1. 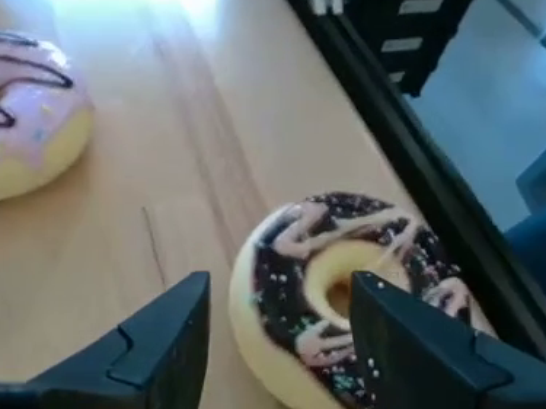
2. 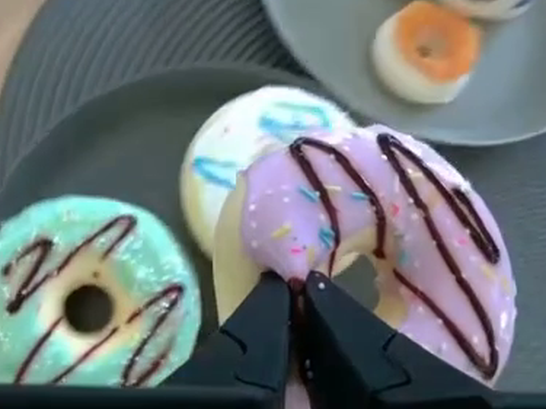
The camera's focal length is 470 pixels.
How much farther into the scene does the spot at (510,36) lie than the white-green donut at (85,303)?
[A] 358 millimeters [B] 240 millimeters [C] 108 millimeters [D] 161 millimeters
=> [C] 108 millimeters
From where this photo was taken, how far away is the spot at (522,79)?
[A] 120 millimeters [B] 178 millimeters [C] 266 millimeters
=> [C] 266 millimeters
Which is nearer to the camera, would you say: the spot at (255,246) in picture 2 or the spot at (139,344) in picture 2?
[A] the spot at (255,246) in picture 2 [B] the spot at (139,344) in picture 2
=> [A] the spot at (255,246) in picture 2
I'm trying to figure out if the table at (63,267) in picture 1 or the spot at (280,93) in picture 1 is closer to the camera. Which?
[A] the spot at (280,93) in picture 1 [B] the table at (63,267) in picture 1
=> [B] the table at (63,267) in picture 1
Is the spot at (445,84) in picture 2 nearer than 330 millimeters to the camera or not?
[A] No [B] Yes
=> [B] Yes
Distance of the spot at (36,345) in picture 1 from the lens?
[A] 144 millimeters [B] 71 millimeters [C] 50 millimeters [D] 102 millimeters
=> [A] 144 millimeters
